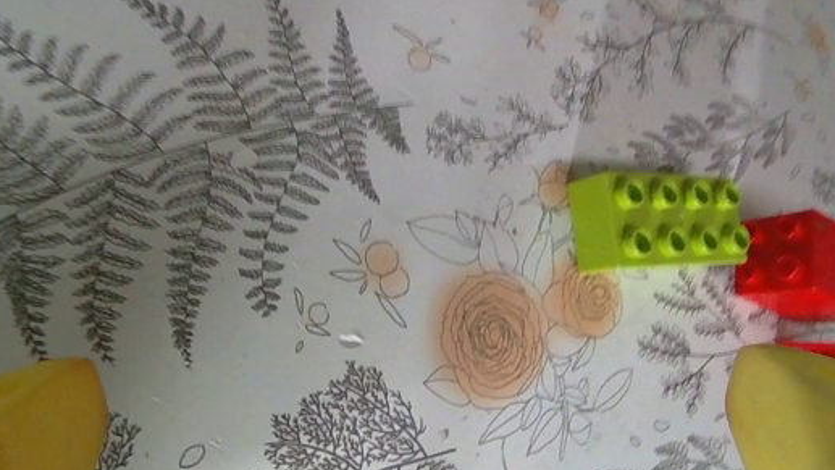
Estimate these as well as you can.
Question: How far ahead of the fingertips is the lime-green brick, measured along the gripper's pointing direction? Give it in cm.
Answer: 10.6

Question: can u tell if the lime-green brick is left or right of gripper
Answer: right

